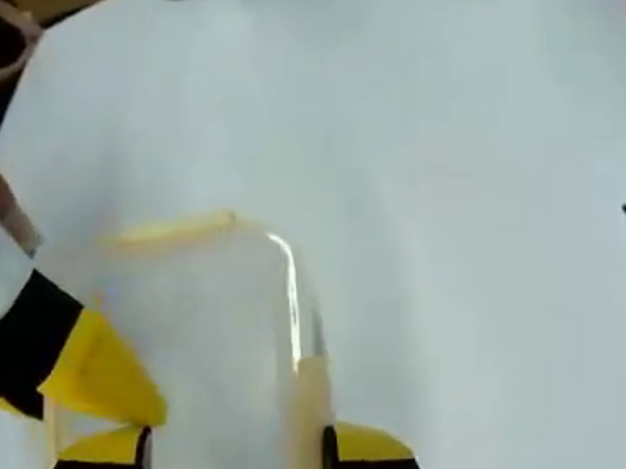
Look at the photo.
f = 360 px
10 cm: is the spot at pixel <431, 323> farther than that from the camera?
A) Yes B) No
A) Yes
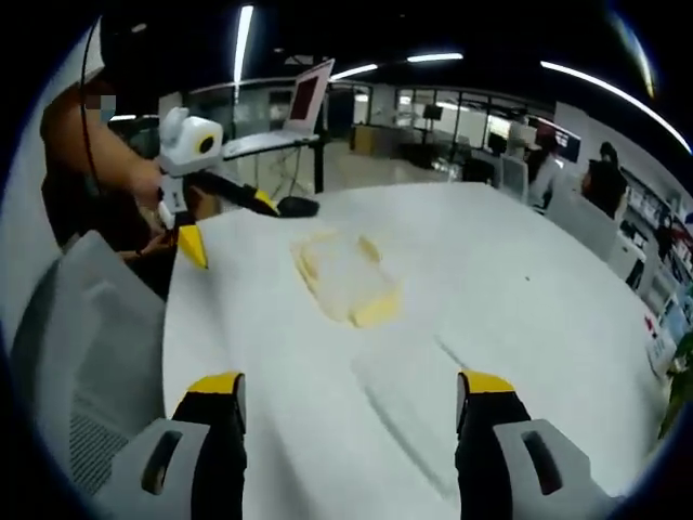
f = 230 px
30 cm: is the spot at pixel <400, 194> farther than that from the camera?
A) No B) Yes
B) Yes
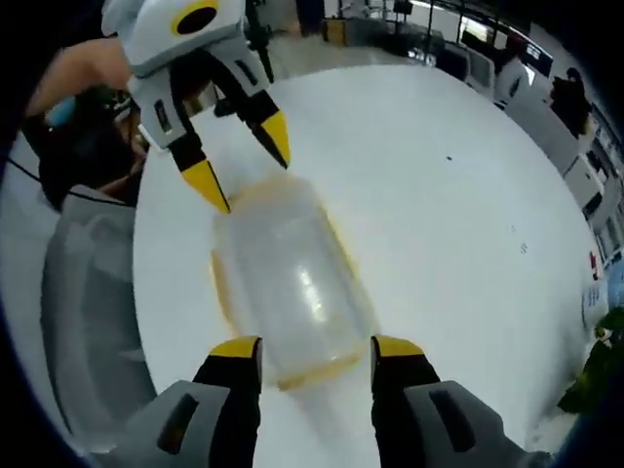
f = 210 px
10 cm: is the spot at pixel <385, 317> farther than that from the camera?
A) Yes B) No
A) Yes
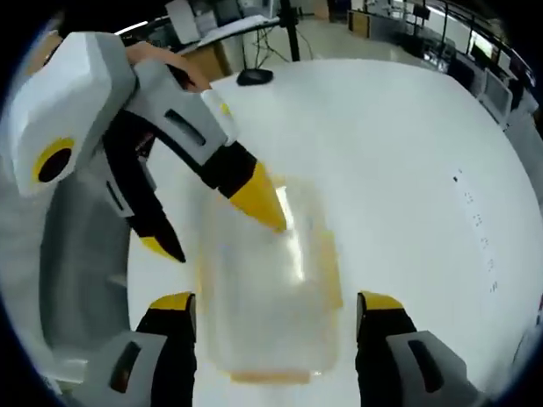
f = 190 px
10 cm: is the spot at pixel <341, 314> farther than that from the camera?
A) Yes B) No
A) Yes
